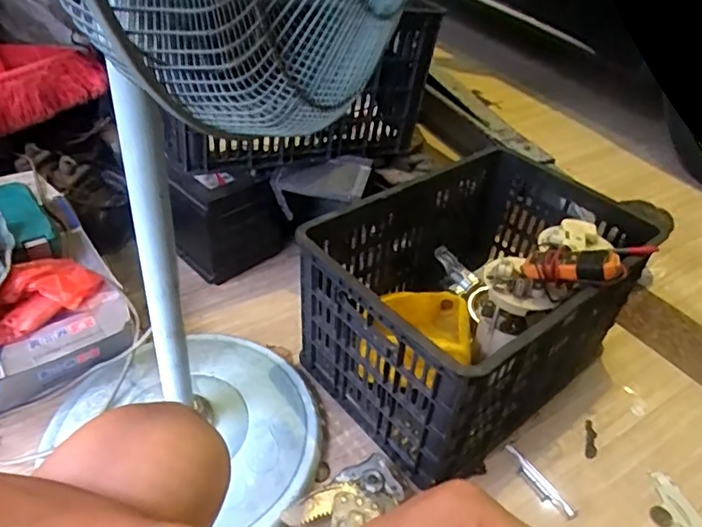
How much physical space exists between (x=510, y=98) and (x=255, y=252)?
46.22 inches

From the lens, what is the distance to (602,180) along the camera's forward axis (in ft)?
4.808

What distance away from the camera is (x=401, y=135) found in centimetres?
105.8

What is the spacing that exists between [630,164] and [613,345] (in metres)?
0.744

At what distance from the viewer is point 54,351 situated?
74.9 centimetres

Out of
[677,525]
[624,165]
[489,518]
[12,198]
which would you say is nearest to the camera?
[489,518]

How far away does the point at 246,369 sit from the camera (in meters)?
0.854

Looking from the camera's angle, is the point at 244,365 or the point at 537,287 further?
the point at 244,365

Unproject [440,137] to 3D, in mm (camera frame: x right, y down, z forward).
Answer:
(233, -329, 1433)

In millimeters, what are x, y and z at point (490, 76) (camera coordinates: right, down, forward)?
(469, -629, 1847)

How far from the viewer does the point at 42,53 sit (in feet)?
2.969

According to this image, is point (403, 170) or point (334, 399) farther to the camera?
point (403, 170)

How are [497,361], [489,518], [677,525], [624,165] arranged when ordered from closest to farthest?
1. [489,518]
2. [497,361]
3. [677,525]
4. [624,165]

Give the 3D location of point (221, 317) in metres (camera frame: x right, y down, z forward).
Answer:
(-0.234, 0.097, 0.993)

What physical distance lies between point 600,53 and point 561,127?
0.911ft

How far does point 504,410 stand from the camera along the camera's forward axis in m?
0.769

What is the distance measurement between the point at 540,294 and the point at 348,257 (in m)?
0.288

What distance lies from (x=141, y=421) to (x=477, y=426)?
502 millimetres

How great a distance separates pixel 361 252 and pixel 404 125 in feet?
0.999

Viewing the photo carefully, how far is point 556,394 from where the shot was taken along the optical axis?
90.9cm

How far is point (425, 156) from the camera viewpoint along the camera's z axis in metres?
1.119

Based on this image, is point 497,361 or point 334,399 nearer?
point 497,361

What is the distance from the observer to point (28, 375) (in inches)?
31.34
